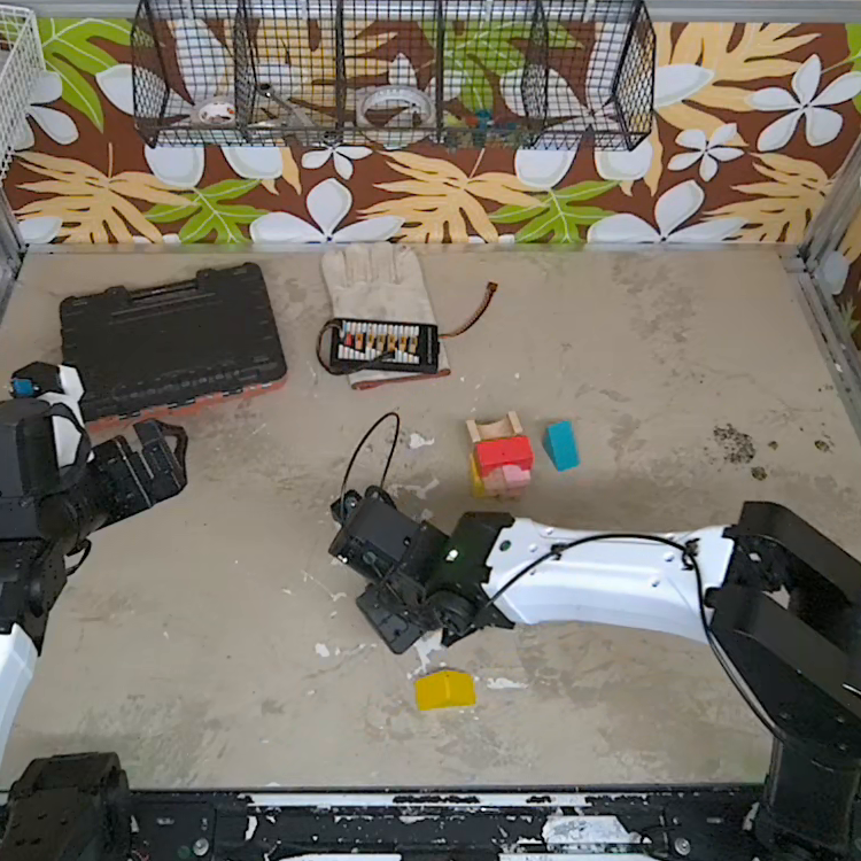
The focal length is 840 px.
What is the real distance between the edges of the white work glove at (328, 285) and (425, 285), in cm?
13.4
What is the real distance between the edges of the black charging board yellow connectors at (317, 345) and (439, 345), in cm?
15.7
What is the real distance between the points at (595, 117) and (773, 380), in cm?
41.3
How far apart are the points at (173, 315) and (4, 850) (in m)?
0.638
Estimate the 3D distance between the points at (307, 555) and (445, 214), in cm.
54.1
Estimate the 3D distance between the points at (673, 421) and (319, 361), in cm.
45.1
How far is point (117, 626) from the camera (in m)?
0.888
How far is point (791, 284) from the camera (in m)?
1.209
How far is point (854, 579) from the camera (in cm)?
50.0
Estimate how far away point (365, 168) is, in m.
1.149
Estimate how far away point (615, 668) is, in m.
0.861
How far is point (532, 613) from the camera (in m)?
0.607
